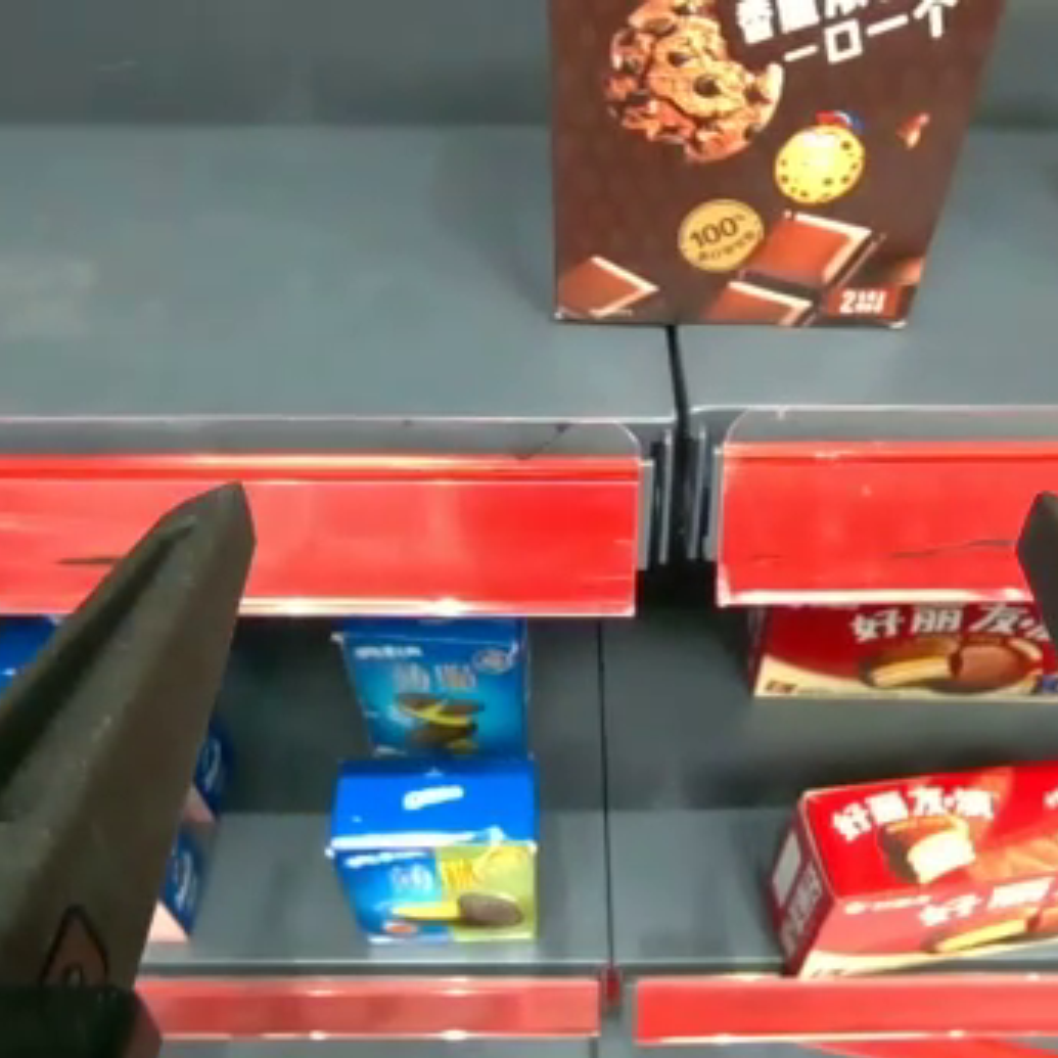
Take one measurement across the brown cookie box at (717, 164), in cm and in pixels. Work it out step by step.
True size: about 8.8 cm
Opposite edges: (553, 164), (955, 164)
Size in pixels = 955 - 553 = 402 px
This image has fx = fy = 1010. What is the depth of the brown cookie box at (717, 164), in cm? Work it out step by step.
Depth = focal length * true size / size in pixels = 1010 * 8.8 / 402 = 22.1 cm
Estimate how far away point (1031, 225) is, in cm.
29.0
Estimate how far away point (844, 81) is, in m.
0.205
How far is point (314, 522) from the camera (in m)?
0.242
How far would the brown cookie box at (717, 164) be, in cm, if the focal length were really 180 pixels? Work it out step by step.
Depth = focal length * true size / size in pixels = 180 * 8.8 / 402 = 3.9 cm
